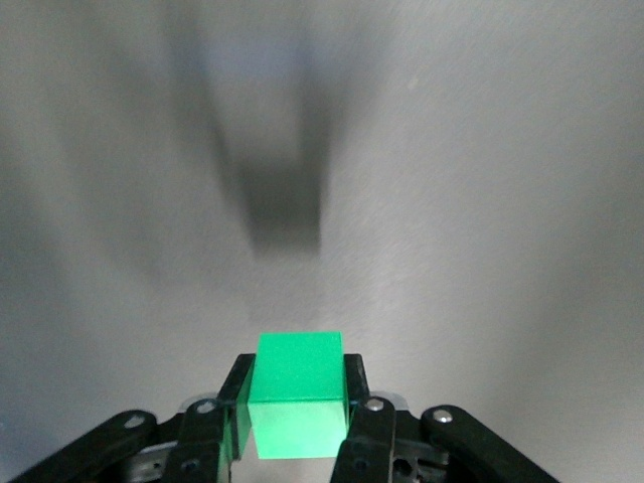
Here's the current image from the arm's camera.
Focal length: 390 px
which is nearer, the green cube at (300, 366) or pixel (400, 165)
the green cube at (300, 366)

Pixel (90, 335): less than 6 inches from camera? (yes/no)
no

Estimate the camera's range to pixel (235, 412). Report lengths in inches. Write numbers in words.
five inches

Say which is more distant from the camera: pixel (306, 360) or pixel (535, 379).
pixel (535, 379)

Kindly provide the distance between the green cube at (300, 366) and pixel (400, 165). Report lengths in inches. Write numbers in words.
four inches

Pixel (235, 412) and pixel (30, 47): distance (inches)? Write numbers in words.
seven inches

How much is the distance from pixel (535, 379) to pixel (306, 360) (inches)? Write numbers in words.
eight inches

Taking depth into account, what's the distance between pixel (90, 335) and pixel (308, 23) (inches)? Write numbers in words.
nine inches

